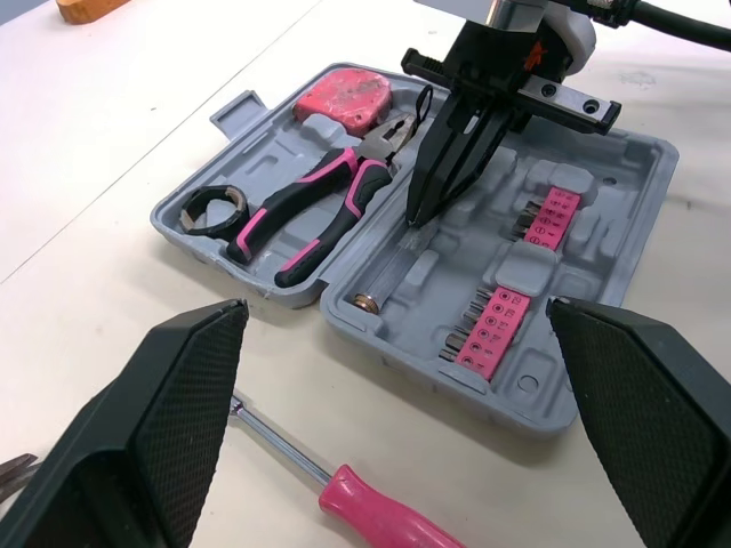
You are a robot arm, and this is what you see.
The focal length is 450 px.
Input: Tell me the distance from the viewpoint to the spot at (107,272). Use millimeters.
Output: ~284 mm
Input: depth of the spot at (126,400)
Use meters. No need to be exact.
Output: ~0.06 m
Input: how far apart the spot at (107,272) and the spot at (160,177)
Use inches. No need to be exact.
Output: ~4 in
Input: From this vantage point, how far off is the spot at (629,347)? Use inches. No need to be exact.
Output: ~3 in
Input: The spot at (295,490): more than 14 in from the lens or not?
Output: no
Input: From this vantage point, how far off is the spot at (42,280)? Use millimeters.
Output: ~292 mm
